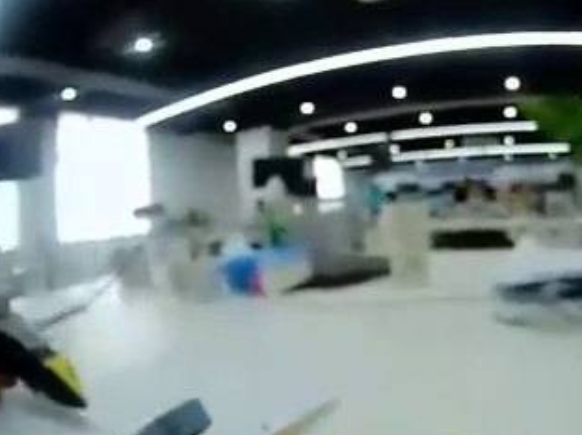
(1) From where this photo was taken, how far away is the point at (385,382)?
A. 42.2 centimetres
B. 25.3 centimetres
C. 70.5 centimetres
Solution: B
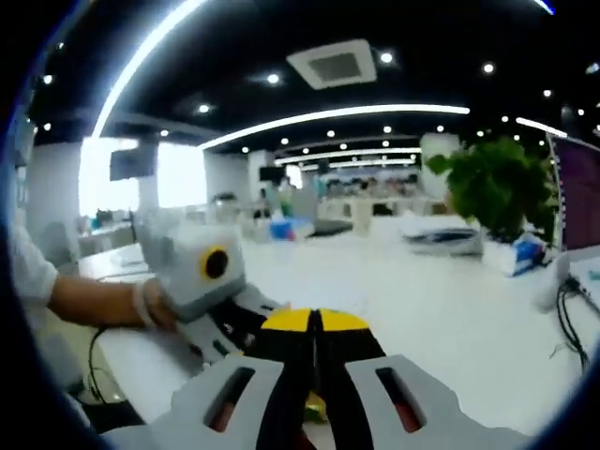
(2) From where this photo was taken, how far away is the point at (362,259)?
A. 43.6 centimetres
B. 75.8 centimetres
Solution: A
